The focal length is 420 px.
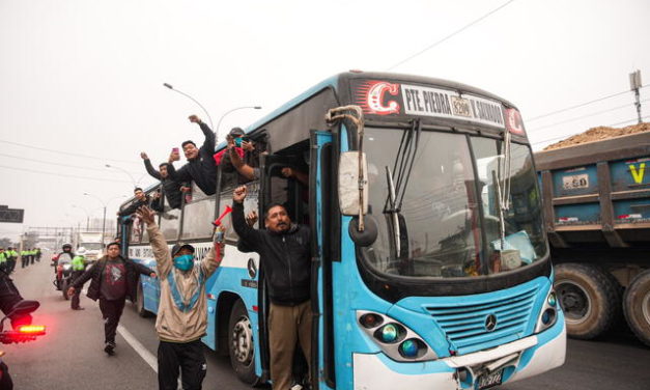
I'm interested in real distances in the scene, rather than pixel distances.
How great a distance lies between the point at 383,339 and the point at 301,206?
1.70 metres

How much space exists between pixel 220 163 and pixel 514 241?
3546mm

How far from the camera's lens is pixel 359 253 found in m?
3.07

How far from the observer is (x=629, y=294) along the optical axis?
5.55m

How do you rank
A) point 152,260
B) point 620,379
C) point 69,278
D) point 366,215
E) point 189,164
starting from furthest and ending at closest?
1. point 69,278
2. point 152,260
3. point 189,164
4. point 620,379
5. point 366,215

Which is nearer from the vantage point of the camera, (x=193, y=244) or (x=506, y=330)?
(x=506, y=330)

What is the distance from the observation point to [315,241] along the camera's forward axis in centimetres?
332

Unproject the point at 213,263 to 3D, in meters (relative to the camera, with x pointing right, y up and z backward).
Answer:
(-1.11, -0.68, -4.16)

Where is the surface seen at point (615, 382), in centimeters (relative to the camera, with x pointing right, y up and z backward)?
(309, -199, -446)

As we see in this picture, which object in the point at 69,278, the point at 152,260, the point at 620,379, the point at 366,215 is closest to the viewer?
the point at 366,215

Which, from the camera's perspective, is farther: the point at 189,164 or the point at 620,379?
the point at 189,164

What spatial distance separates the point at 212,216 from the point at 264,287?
6.32ft

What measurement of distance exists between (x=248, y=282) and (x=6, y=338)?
2.15 metres

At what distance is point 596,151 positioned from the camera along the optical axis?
5.95 metres

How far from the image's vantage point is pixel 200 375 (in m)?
3.91

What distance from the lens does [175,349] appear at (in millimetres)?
3883

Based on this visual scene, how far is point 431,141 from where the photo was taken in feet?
11.3

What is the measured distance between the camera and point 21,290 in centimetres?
1677

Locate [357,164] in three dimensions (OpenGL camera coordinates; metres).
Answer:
(0.22, 0.21, -2.87)

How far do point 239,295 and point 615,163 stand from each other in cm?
526

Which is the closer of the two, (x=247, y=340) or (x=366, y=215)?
(x=366, y=215)

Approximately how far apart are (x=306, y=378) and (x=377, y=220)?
5.47ft

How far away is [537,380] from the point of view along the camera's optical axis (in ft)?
15.2
